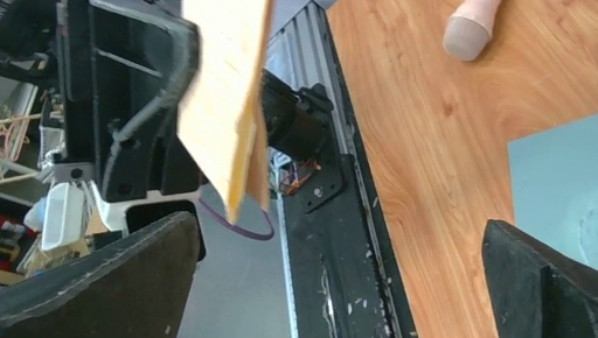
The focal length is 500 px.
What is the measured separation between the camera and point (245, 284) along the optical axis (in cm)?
67.6

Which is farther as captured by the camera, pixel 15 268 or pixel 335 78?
pixel 15 268

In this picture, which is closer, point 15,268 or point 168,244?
point 168,244

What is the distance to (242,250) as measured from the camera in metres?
0.71

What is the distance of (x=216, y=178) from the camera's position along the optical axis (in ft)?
0.57

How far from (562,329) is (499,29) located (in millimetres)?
500

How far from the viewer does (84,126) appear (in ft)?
0.85

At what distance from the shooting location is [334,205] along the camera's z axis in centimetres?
60.6

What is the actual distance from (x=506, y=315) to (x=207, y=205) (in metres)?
0.75

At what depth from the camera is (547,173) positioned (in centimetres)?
41.3

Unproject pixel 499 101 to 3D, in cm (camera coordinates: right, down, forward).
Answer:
(20.2, -6.8, 48.3)

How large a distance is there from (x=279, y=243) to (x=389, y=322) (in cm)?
21.2

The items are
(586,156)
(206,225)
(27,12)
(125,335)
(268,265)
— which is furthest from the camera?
(206,225)

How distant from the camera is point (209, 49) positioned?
17.1 centimetres

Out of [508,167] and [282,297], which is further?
[282,297]

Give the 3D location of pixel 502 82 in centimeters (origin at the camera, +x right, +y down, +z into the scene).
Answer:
(20.8, -8.9, 48.9)

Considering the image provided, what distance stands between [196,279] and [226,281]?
79 millimetres

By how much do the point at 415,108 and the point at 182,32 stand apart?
430mm

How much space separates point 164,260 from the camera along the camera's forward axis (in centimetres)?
12.9

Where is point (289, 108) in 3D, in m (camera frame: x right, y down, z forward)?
(-0.010, -0.071, 0.599)

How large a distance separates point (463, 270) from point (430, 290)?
1.50 inches

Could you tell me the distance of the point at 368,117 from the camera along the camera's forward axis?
62.9 cm

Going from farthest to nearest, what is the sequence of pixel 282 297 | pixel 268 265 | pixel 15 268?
pixel 15 268
pixel 268 265
pixel 282 297
